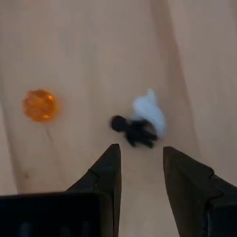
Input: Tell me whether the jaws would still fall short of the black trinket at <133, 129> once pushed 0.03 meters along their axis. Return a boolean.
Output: true
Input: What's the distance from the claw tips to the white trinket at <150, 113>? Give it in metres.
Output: 0.052 meters
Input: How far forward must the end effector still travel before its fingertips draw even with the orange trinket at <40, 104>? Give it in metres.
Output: 0.051 meters
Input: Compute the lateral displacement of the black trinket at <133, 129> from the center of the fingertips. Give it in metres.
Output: left by 0.011 meters
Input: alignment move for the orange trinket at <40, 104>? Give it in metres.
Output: left by 0.078 meters; up by 0.013 meters
